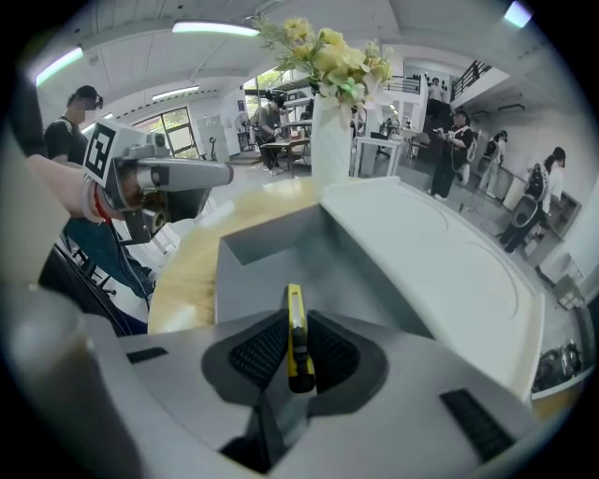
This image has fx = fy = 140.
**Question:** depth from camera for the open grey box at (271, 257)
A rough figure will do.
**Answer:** 19 cm.

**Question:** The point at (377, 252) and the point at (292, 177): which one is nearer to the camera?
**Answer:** The point at (377, 252).

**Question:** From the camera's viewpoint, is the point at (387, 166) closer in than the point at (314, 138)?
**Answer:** No.

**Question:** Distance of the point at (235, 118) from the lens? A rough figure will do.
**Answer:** 427 cm.

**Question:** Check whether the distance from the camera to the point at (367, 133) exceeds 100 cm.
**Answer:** Yes.

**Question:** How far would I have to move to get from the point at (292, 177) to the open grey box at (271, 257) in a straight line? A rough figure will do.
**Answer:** 296 cm.

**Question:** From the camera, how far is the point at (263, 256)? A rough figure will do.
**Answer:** 19 cm.

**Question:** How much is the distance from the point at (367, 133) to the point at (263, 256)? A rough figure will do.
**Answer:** 315 cm.

